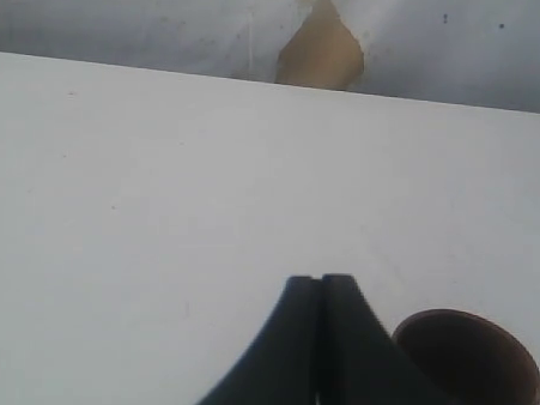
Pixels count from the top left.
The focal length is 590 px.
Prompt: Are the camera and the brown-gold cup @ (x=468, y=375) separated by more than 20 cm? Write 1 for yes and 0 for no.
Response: 1

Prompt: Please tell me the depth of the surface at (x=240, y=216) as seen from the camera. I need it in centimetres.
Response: About 47.8 cm

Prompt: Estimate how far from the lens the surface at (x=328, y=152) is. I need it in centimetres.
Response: About 58.0 cm

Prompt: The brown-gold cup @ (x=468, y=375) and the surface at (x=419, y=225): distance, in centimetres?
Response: About 20.7 cm

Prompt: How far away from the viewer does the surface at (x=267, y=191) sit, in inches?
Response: About 20.1 in

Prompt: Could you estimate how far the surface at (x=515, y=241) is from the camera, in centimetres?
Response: About 47.5 cm

